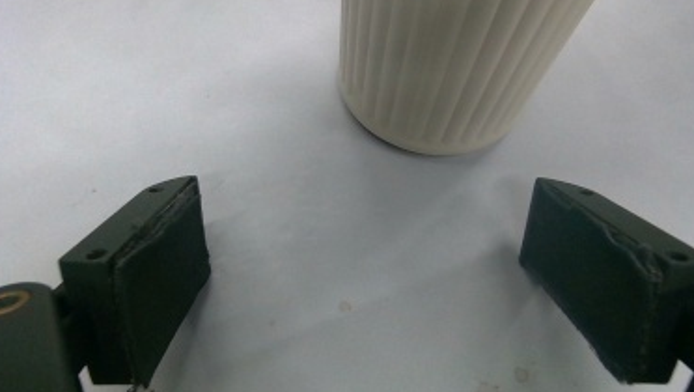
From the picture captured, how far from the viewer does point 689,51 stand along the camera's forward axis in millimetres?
141

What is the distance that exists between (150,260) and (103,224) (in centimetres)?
1.1

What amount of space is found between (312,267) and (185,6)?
10.6cm

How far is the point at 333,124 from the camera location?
0.405ft

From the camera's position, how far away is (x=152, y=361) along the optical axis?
0.07m

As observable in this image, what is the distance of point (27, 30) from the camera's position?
0.14 meters

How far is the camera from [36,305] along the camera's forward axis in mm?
59

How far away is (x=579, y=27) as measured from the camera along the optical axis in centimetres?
14.5

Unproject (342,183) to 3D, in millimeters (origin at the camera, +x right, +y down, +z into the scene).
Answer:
(-1, -3, 115)

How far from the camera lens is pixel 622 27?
146mm

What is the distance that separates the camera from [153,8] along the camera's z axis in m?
0.14

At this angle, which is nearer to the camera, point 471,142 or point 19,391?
point 19,391

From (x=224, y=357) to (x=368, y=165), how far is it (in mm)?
63

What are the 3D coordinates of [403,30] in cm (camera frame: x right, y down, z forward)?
(1.2, -3.5, 8.8)

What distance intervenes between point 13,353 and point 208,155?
7.3cm

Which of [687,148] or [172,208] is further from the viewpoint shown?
[687,148]

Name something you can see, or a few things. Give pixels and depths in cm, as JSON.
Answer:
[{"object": "ribbed cream bottle", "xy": [456, 58], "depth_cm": 8.9}]

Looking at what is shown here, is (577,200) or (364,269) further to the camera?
(364,269)
